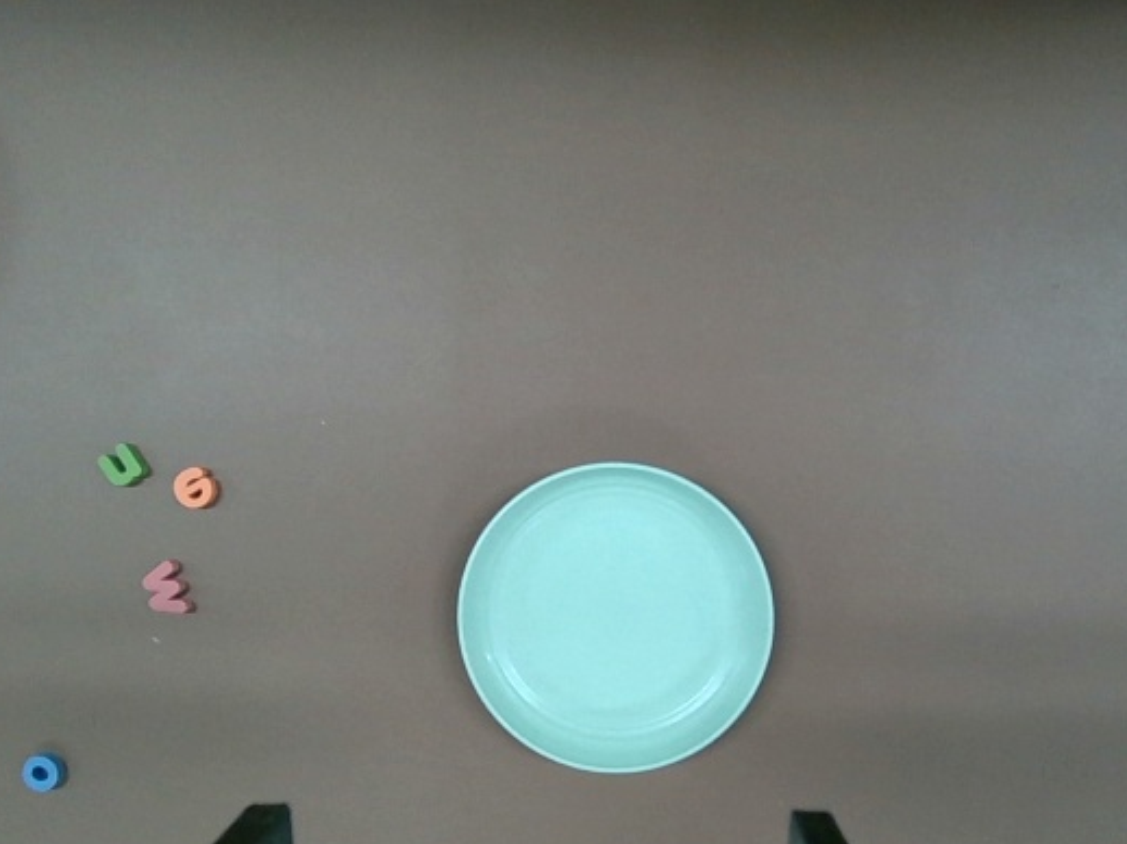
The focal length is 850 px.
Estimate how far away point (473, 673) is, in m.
0.535
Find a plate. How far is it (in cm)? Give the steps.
Pixel: (614, 594)
Edge pixels: (457, 617), (773, 617)
Size in pixels = 773 - 457 = 316 px
Real size ≈ 19.8 cm
Distance from the camera = focal length × real size / size in pixels = 850 × 19.8 / 316 = 53.3 cm
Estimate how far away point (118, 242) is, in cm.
53.8
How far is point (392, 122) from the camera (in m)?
0.524
